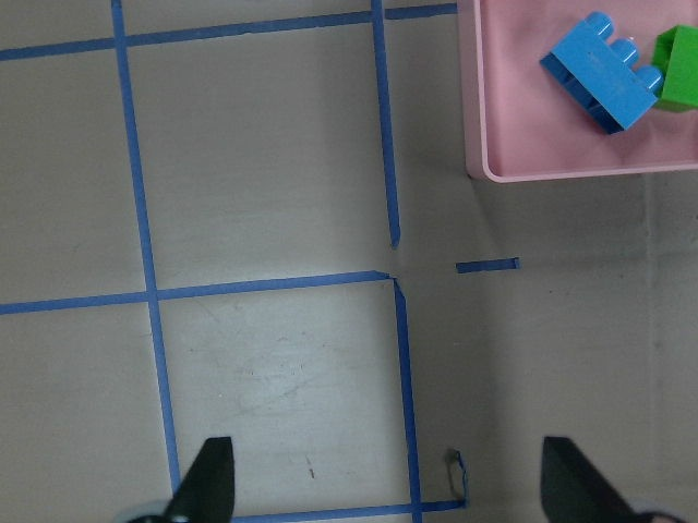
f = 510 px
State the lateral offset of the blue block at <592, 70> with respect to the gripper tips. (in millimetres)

right 190 millimetres

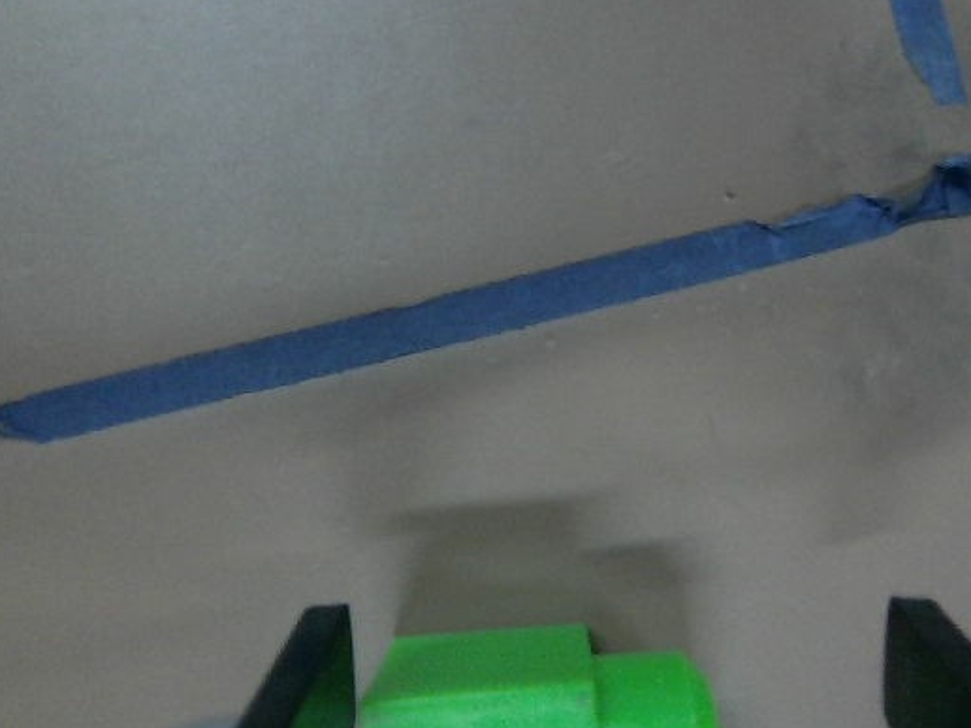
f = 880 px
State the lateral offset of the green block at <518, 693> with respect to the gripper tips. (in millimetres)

left 17 millimetres

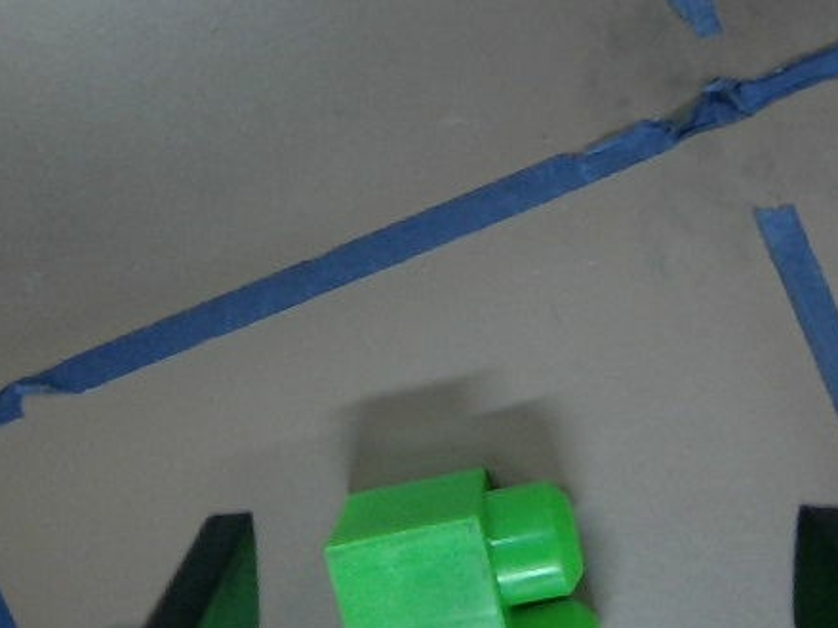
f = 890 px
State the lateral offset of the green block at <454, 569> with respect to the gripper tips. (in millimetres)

left 12 millimetres

